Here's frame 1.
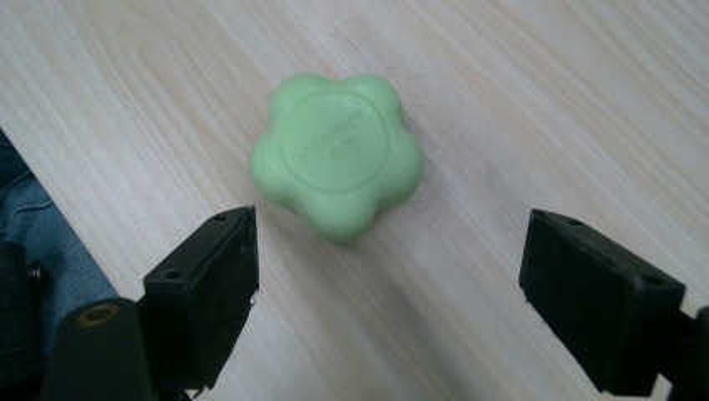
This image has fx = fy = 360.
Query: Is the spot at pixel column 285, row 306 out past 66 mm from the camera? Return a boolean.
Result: true
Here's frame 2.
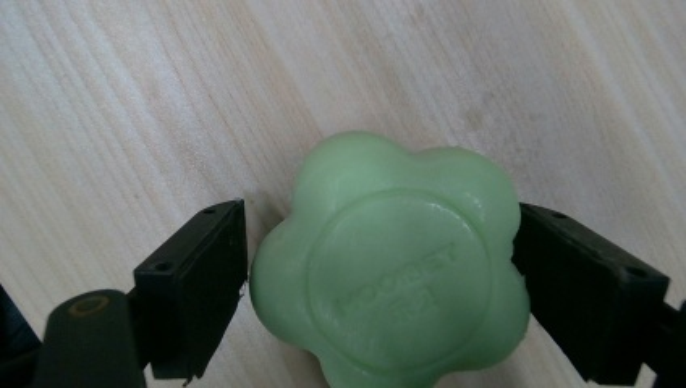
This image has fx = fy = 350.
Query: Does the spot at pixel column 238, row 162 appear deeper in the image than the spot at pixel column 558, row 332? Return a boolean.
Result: true
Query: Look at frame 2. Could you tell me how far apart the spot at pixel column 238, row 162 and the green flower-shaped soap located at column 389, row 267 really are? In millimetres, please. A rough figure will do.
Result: 56
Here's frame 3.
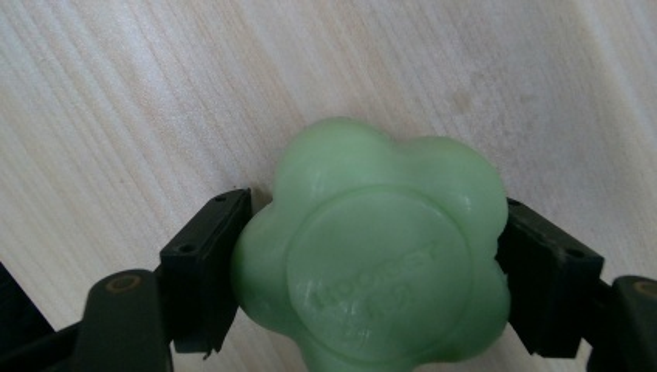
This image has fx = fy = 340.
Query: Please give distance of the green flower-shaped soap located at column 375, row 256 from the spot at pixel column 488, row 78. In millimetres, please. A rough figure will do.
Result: 67
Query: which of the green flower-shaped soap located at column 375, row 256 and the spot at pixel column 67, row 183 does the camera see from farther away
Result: spot at pixel column 67, row 183
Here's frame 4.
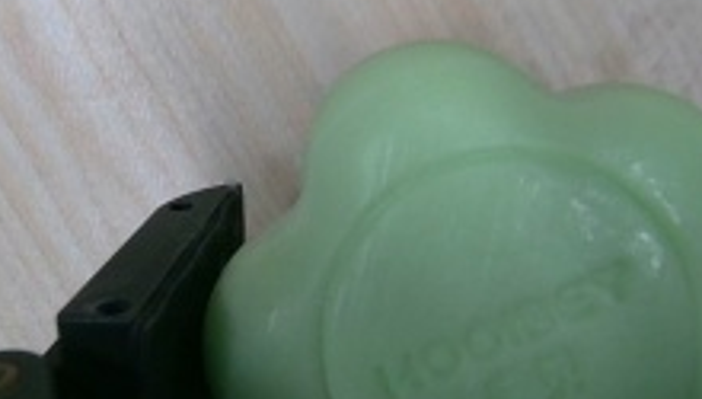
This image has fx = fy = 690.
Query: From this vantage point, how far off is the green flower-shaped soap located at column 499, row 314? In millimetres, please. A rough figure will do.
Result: 65
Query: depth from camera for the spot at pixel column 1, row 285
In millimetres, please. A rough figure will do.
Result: 120
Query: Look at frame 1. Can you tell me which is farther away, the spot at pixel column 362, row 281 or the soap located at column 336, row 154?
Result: spot at pixel column 362, row 281
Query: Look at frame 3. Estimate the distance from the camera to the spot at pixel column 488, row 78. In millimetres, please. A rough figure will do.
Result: 94
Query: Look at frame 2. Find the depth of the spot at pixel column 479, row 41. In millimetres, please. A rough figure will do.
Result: 101
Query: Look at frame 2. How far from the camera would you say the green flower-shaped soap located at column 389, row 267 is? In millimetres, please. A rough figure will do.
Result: 71
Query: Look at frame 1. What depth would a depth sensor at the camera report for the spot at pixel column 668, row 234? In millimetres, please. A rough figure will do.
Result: 163
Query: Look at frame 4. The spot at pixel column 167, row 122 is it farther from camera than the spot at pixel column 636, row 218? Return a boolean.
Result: true
